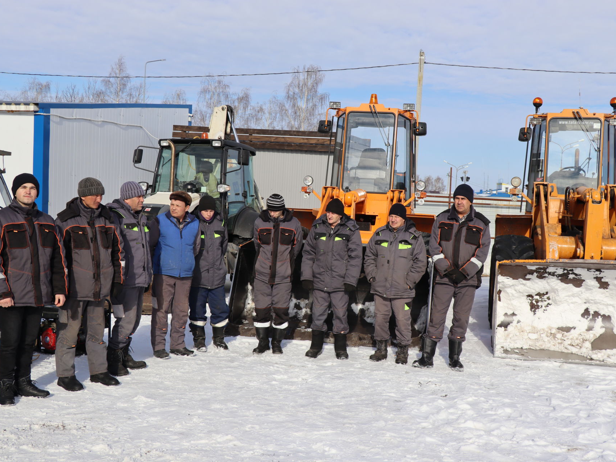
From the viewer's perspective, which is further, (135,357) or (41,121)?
(41,121)

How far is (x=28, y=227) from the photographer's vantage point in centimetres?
411

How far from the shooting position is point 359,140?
8.13 m

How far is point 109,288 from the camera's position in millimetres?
4569

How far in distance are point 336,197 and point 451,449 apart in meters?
4.64

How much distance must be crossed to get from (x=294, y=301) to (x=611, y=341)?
336cm

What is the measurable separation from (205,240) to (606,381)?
403 centimetres

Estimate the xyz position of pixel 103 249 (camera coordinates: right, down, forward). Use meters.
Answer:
(-1.64, 0.15, 4.52)

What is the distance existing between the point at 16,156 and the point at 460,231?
10484 millimetres

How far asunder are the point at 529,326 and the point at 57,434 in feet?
14.4

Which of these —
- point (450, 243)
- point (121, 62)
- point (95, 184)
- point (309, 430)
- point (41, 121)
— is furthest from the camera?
point (121, 62)

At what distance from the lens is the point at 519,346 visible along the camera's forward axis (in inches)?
223

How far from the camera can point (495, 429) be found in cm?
386

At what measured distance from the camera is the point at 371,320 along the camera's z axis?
633 cm

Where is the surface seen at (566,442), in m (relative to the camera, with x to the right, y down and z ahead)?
(1.70, 1.39, 3.65)

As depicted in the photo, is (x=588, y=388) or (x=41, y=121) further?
(x=41, y=121)

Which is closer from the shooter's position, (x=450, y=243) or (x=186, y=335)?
(x=450, y=243)

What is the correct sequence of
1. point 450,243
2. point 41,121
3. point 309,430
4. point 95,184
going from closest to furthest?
1. point 309,430
2. point 95,184
3. point 450,243
4. point 41,121

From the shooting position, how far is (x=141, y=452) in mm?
3377

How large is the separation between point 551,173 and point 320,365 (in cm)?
418

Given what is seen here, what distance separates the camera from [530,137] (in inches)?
306

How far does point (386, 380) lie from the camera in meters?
5.04

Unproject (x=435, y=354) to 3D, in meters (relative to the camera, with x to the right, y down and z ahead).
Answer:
(1.39, 1.35, 6.09)
